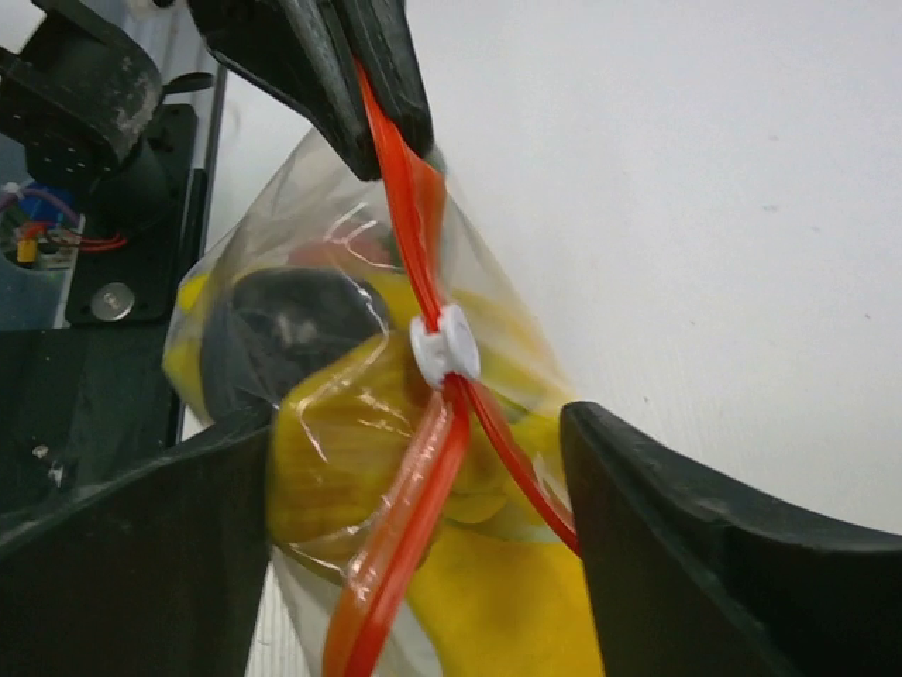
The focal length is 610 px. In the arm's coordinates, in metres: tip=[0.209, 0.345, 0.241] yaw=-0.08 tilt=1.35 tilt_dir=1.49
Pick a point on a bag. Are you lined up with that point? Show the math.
Bag: pixel (417, 504)
Spot straight below the gripper: (426, 410)
Gap right in the image ≈ -0.002 m
Gap up in the image ≈ -0.027 m
Image right, in the arm's axes = (cos(yaw), sin(yaw)) = (cos(-0.08), sin(-0.08)) = (0.997, -0.080)
Image up, in the arm's axes = (-sin(yaw), cos(yaw)) = (0.080, 0.997)
Move = gap right × image right + gap up × image up = -0.002 × (0.997, -0.080) + (-0.027) × (0.080, 0.997) = (-0.004, -0.027) m
New position = tip + move = (0.209, 0.345) + (-0.004, -0.027) = (0.205, 0.318) m
Distance to move = √((-0.004)² + (-0.027)²) = 0.027 m
Lined up (within 0.02 m)? 0.027 ≥ 0.02, so no
